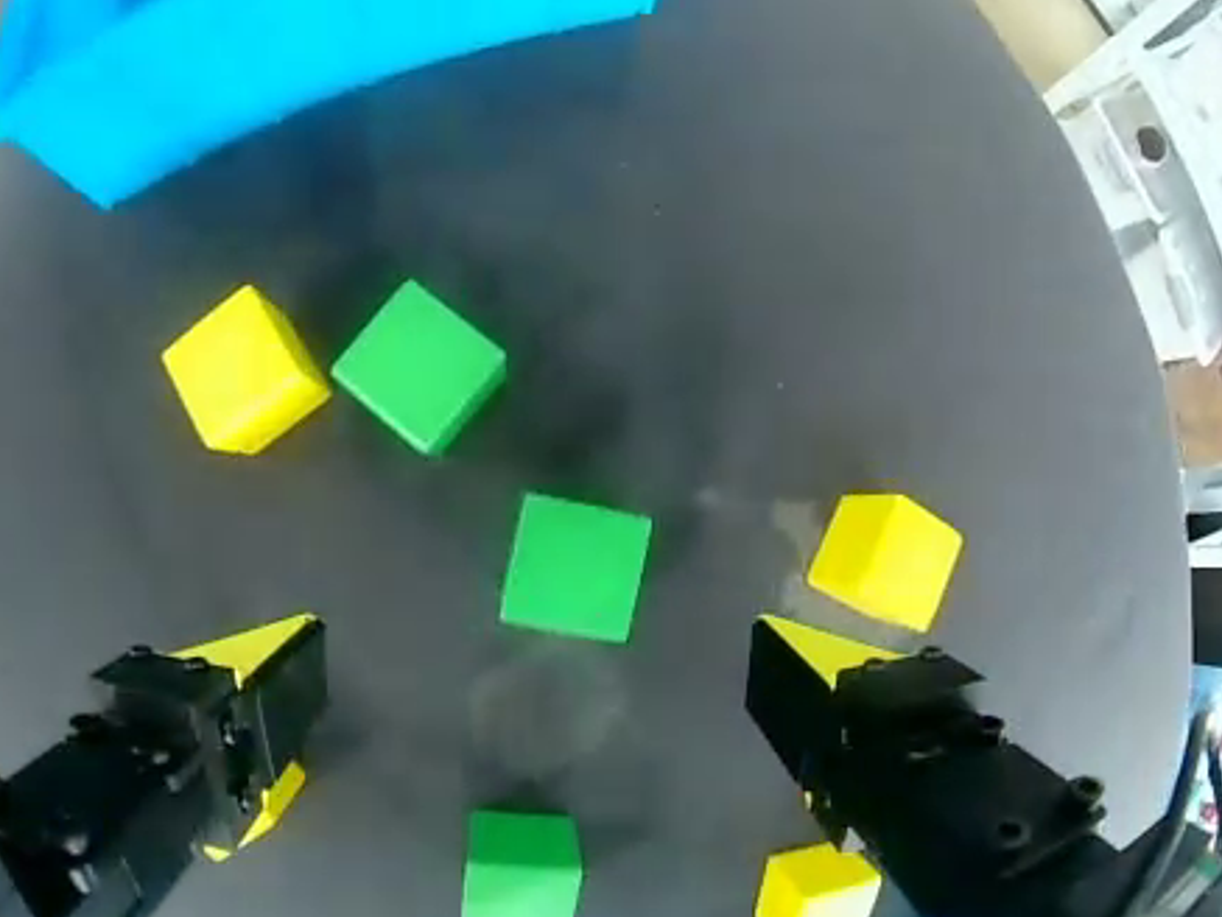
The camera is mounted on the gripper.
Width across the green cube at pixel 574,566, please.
2.9 centimeters

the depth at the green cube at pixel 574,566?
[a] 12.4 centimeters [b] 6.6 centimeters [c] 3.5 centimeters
[a] 12.4 centimeters

